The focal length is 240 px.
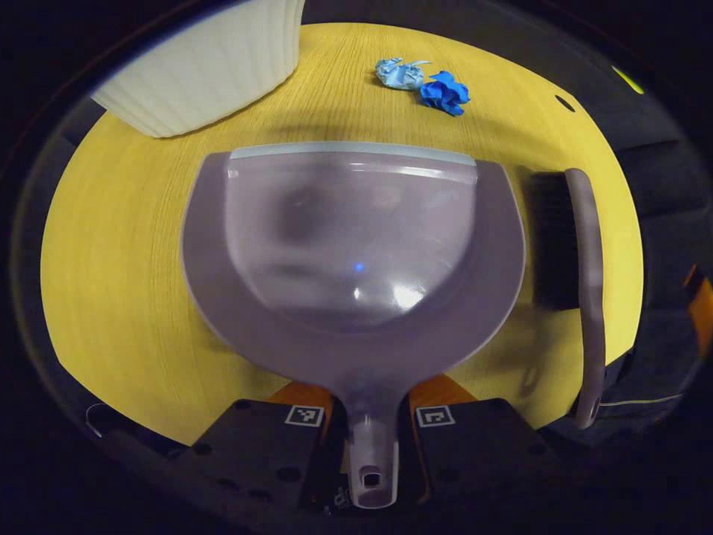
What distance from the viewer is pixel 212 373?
146 millimetres

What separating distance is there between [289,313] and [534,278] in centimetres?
20.7

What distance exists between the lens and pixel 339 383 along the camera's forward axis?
0.107 m

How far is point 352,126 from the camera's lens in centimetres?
17.2

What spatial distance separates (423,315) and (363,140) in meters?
0.162

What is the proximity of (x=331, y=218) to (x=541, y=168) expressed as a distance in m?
0.243

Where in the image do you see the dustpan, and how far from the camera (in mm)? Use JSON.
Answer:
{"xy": [351, 253], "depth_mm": 155}

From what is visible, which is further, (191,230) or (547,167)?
(547,167)

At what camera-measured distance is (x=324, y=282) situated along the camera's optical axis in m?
0.152

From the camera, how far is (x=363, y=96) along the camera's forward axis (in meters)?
0.176

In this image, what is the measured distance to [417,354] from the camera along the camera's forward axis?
123 mm

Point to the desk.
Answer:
(117, 282)

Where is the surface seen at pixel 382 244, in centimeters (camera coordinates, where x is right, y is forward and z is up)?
(1.7, 15.7, 1.7)

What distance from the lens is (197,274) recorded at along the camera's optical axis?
119 millimetres

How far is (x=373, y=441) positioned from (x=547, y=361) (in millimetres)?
202

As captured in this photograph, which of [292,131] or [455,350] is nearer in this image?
[455,350]

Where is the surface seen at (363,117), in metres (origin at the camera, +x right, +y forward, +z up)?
(0.004, 0.173, 0.152)

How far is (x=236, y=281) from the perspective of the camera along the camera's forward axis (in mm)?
142
